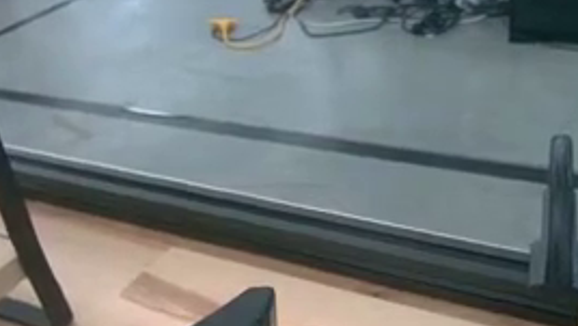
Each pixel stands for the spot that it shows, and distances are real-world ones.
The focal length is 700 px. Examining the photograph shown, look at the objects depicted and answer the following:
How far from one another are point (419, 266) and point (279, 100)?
86.72 inches

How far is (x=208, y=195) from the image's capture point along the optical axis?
38.3 centimetres

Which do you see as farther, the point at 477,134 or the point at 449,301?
the point at 477,134

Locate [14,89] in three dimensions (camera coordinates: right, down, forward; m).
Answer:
(-1.077, -0.288, 2.909)

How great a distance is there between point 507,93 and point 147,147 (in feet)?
3.947

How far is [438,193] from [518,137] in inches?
14.62

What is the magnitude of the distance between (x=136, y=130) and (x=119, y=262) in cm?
214.4

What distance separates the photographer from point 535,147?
78.43 inches

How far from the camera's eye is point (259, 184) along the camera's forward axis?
6.703 feet

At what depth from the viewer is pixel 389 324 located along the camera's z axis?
0.973ft

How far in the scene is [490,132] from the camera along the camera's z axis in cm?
210.2

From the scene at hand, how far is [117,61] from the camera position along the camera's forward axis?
3.018m

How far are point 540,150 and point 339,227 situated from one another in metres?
1.786

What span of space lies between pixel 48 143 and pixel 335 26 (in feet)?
4.101

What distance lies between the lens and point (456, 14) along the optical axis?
115.19 inches

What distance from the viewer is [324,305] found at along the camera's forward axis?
31.4 cm

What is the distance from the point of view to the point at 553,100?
2.216 m

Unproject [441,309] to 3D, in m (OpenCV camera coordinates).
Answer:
(0.067, 0.064, 0.299)

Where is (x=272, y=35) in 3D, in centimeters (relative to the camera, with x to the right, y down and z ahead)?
(-5.7, -53.9, 302.4)

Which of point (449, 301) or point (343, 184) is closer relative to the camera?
point (449, 301)
